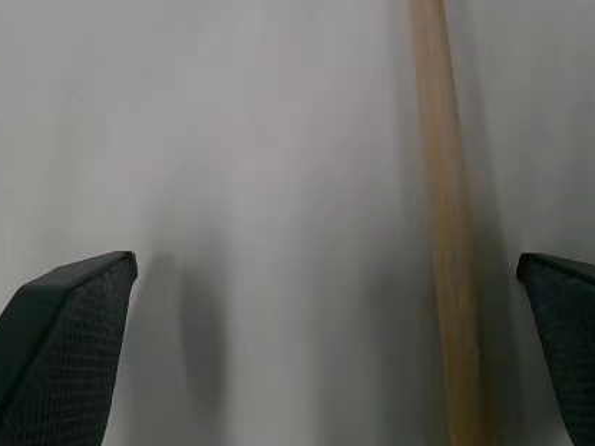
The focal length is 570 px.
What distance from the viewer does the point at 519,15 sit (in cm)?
13.4

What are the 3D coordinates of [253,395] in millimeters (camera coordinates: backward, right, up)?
(-100, -8, -31)

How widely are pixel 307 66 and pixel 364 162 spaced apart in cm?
2.9

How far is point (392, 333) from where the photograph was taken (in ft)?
0.337

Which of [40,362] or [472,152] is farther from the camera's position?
[472,152]

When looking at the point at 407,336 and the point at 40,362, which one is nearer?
the point at 40,362

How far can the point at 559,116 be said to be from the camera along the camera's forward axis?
12.1cm

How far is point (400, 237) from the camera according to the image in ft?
0.362

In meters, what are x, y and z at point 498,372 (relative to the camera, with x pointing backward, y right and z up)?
(-0.097, 0.034, -0.026)

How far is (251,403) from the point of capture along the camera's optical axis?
10.0 centimetres

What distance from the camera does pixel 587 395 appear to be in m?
0.081

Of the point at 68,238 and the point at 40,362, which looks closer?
the point at 40,362

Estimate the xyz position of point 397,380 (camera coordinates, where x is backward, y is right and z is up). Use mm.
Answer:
(-99, 17, -28)

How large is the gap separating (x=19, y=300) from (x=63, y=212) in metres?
0.048

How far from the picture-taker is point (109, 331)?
87mm

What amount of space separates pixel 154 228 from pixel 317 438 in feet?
0.169

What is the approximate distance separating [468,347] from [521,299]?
0.014 m

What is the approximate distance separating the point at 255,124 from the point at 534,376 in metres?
0.074

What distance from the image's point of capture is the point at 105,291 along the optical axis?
0.282 ft

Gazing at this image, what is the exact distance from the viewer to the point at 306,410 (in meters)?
0.099
